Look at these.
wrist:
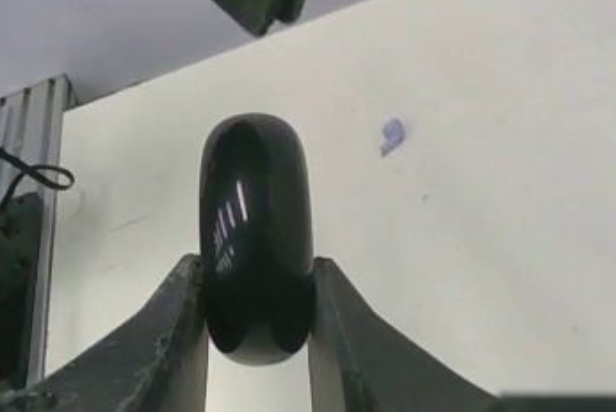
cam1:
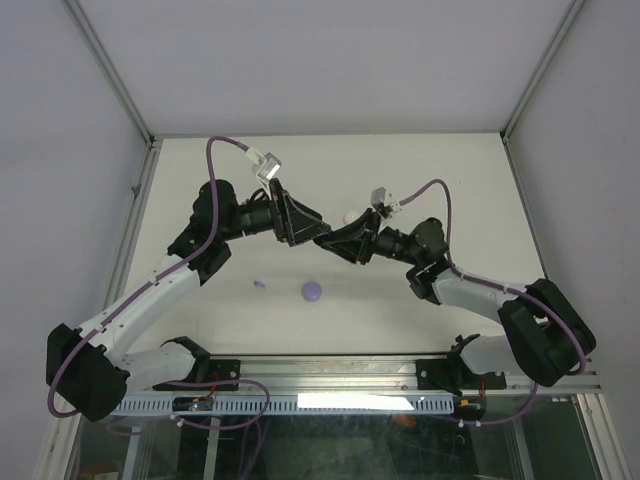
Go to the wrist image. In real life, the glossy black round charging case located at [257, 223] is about 49 mm long.
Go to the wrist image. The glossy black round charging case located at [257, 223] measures 21 mm across.
